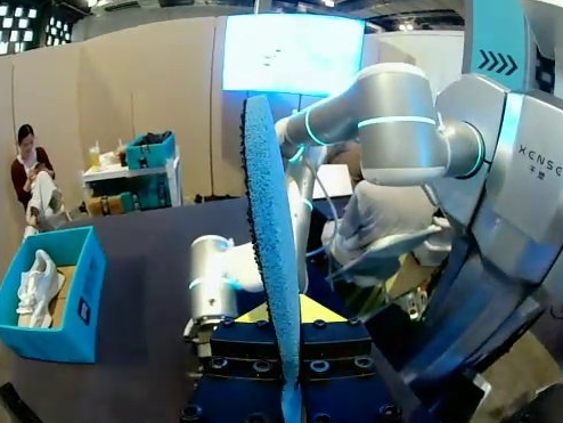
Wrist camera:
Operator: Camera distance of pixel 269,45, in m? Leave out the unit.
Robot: 1.472
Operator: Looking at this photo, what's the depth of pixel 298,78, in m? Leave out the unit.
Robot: 1.585
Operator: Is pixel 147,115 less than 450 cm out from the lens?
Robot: Yes
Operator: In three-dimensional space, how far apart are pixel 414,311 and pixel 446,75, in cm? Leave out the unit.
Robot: 250.8
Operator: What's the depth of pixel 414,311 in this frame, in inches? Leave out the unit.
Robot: 39.5
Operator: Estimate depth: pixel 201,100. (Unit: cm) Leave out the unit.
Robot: 192.7
